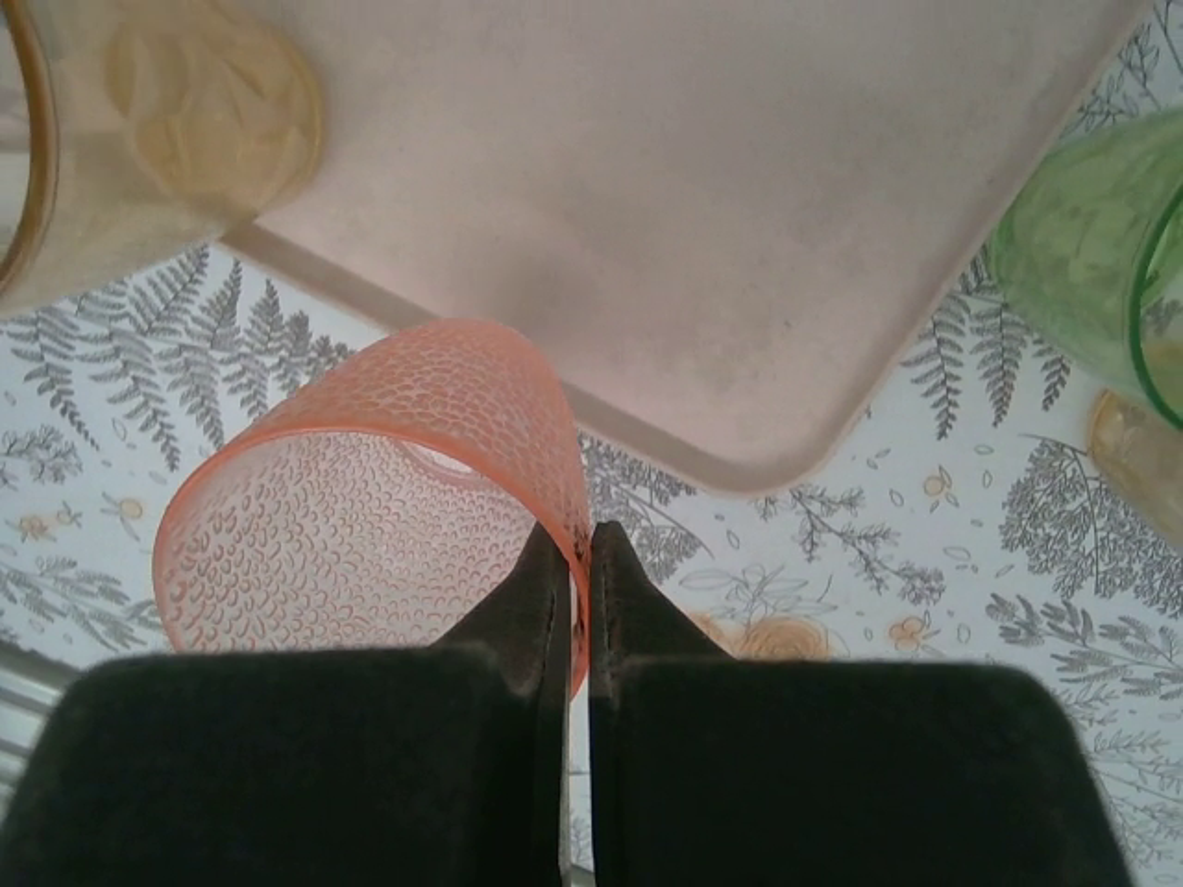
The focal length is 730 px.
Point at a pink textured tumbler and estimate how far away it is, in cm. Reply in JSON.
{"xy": [355, 522], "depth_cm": 16.5}
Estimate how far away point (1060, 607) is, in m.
0.289
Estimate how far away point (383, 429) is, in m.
0.112
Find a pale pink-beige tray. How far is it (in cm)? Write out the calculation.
Location: (721, 202)
Opposite edges: (231, 246), (976, 246)
Size in the image = 976 - 231 = 745 px
Real size ≈ 24.3 cm
Distance = focal length * real size / size in the image = 730 * 24.3 / 745 = 23.8 cm
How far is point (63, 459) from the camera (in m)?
0.276
